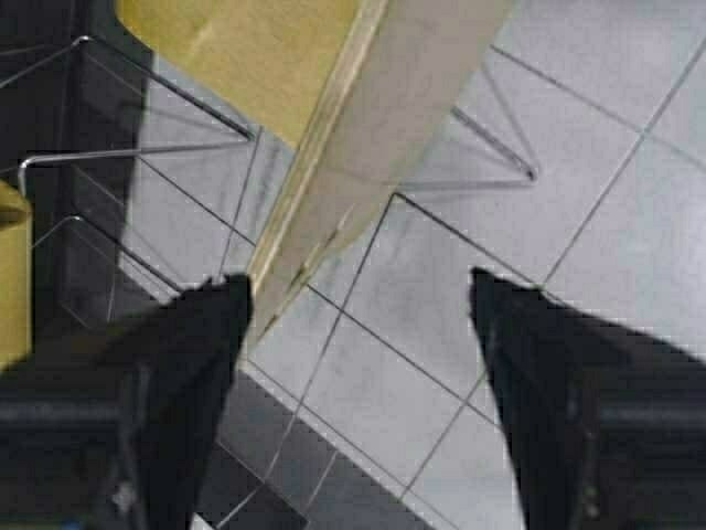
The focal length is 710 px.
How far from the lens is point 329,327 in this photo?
1310mm

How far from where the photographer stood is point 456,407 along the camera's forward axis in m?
1.225

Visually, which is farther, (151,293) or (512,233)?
(151,293)

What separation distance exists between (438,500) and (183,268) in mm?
683

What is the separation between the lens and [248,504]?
154.1cm

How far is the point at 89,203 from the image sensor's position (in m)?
1.543

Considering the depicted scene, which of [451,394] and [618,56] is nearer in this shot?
[618,56]

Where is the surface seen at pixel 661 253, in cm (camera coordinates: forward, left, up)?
(94.2, -36.9, -0.5)

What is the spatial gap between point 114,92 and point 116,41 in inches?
3.90

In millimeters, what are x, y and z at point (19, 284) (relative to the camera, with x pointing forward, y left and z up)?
(907, 465, -44)

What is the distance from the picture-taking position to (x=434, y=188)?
3.504 feet

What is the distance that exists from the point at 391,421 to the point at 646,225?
2.016 feet

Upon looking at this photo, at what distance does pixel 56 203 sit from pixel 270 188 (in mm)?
573

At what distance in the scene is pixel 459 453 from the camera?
1258 mm

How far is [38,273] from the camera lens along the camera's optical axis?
1.635m

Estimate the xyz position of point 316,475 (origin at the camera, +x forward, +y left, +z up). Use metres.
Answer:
(1.485, 0.140, -0.472)

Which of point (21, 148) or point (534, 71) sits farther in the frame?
point (21, 148)

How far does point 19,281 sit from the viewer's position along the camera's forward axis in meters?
0.903

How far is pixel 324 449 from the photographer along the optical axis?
1443 mm

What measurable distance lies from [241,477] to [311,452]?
0.217m

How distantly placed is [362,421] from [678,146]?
775mm
